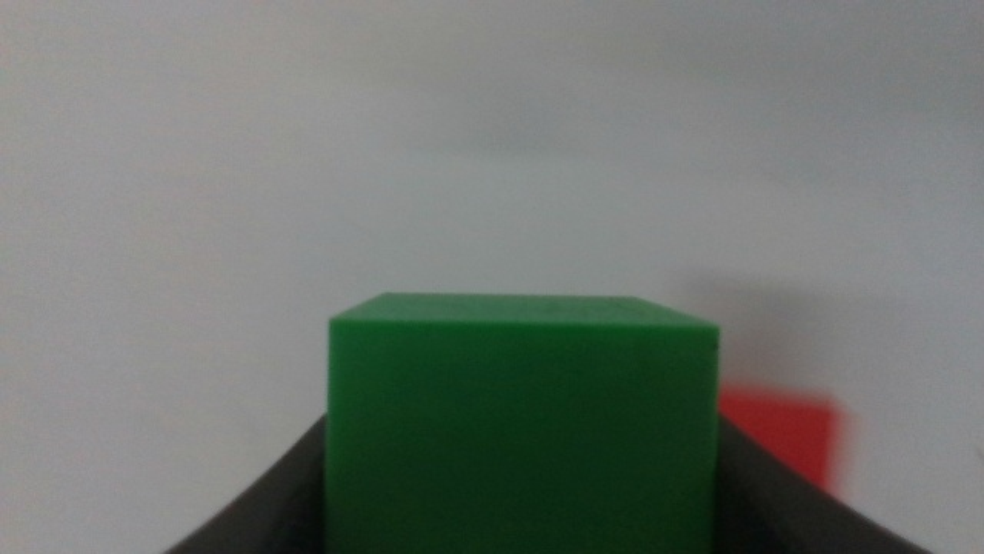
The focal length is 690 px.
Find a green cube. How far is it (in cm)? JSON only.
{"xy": [523, 423], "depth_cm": 9.2}
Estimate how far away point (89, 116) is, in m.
0.262
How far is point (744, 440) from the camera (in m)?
0.099
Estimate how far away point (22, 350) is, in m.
0.251
